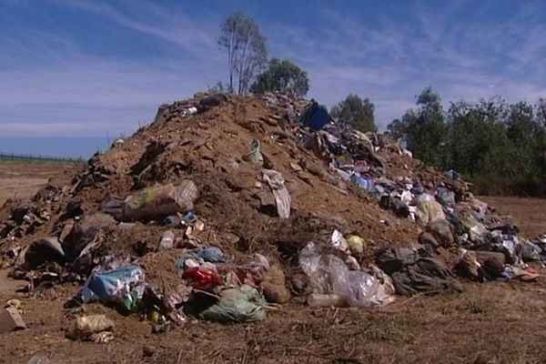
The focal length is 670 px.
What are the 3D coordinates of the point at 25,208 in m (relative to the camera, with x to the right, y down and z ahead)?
(-3.86, 0.42, 10.42)

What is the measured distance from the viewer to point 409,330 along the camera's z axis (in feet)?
18.2

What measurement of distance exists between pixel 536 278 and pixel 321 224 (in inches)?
110

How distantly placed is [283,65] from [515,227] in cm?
2112

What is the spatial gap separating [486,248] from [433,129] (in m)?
18.7

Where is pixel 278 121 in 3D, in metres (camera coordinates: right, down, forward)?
(0.10, -1.04, 11.48)

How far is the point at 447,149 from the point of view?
26453mm

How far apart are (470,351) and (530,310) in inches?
80.1

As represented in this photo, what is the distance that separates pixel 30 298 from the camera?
6.90 m

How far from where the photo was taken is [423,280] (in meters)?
7.17

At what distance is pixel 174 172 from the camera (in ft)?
28.3

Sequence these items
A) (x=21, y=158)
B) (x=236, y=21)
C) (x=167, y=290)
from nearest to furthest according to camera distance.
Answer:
(x=167, y=290) < (x=236, y=21) < (x=21, y=158)

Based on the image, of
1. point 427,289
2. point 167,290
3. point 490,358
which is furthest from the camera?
point 427,289

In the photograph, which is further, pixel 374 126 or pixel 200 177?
pixel 374 126

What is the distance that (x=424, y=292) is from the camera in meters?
7.05

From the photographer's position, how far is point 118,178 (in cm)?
958

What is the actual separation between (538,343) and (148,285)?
3.31 m

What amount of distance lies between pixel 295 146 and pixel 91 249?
14.4ft

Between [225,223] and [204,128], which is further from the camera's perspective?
[204,128]

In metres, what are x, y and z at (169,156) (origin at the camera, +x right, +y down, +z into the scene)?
(-1.39, -0.34, 8.96)

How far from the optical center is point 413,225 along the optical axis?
9.44m

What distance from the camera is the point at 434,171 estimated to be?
13805mm

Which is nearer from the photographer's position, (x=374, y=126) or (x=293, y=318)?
(x=293, y=318)
